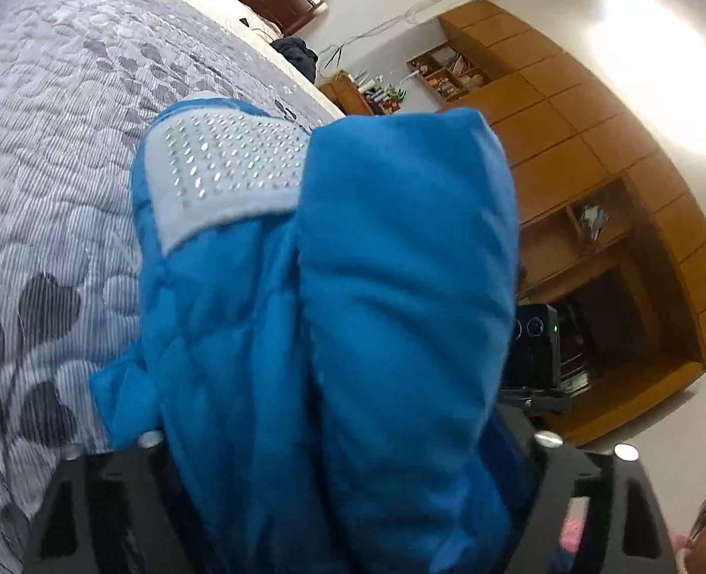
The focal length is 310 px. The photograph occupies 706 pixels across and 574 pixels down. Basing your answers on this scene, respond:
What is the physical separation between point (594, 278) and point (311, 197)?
7.866 ft

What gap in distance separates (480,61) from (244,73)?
10.008 feet

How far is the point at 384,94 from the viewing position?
113.67 inches

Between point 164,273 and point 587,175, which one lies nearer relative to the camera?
point 164,273

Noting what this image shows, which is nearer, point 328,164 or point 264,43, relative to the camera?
point 328,164

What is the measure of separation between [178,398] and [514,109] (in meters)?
2.417

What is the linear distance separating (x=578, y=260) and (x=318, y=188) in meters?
2.202

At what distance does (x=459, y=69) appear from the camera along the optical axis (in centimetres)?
245.6

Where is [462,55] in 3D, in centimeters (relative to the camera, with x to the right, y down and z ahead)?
(114.5, -243.5, 244.4)

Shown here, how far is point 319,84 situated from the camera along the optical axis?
8.715 ft

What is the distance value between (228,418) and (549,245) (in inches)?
85.80

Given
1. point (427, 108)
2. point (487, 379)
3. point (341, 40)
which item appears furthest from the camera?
point (427, 108)

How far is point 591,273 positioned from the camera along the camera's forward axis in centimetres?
173.2

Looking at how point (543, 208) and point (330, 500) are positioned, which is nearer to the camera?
point (330, 500)

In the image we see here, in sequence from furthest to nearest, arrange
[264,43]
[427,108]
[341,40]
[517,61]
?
[427,108] → [341,40] → [517,61] → [264,43]

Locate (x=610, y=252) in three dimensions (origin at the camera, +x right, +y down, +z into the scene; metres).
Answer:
(1.830, -0.268, 1.642)

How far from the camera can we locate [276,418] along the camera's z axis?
0.061 metres

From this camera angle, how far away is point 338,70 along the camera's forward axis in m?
2.587

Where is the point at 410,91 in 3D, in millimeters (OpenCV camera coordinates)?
(621, -2127, 2861)

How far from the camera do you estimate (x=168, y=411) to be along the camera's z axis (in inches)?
2.41

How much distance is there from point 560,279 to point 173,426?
7.690ft

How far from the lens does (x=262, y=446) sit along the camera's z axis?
0.060 meters

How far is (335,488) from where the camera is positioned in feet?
0.196
